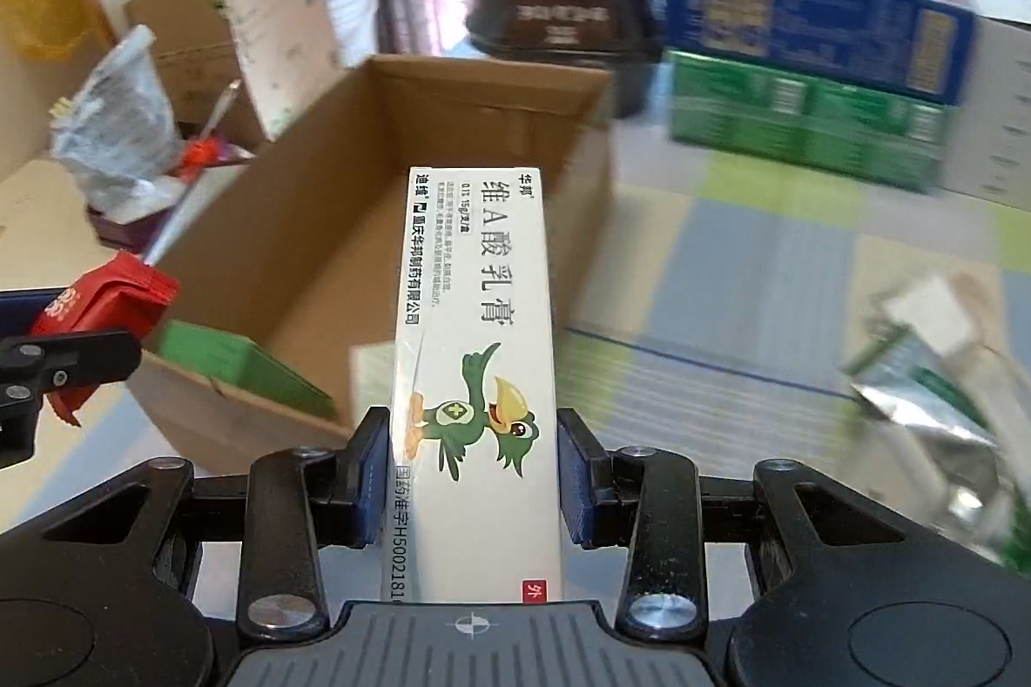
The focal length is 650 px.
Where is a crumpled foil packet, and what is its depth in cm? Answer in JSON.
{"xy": [944, 406], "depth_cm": 29.9}
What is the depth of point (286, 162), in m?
0.458
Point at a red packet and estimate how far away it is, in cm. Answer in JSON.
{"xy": [112, 306], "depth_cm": 18.4}
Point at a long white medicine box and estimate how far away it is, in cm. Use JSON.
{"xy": [474, 327], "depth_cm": 13.9}
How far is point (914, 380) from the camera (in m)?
0.318
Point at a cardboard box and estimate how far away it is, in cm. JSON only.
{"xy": [387, 153], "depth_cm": 58.1}
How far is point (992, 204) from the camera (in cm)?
47.7
